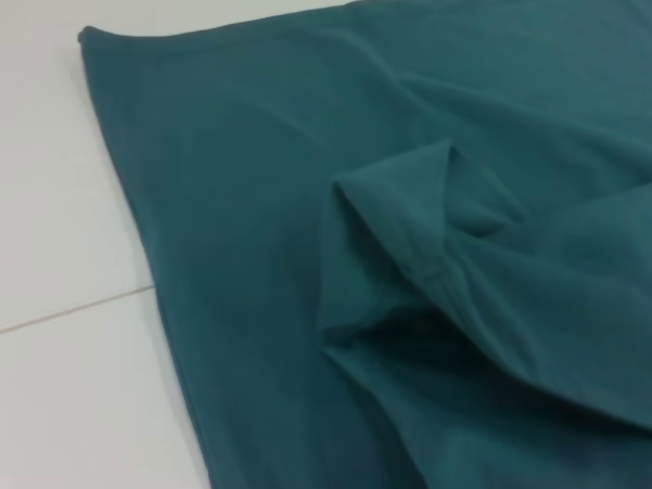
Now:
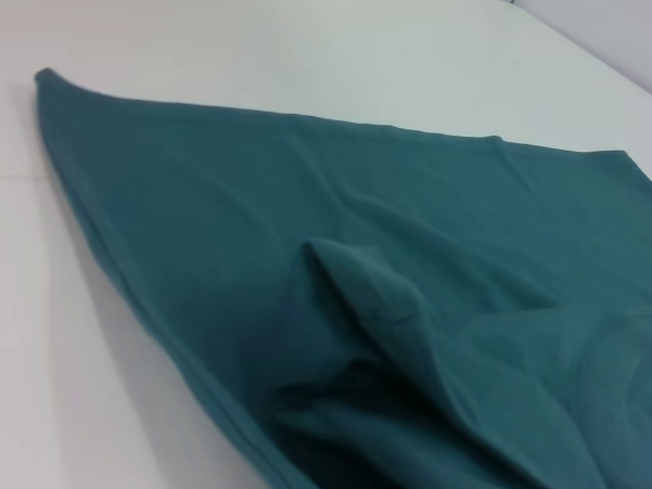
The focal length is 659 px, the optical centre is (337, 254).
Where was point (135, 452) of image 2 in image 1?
out of view
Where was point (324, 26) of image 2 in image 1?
out of view
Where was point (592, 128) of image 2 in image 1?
out of view
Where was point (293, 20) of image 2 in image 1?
out of view
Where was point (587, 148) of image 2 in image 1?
out of view
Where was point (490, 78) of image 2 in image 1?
out of view
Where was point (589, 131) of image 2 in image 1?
out of view
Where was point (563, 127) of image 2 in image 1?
out of view
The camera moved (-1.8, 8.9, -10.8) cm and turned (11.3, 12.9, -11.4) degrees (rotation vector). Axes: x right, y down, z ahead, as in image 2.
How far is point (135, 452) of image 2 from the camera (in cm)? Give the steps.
Match in image 1: out of view, so can't triangulate
Depth by eye: about 24.0 cm
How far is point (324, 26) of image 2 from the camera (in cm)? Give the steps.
Match in image 1: out of view, so can't triangulate
Depth by eye: about 73.0 cm
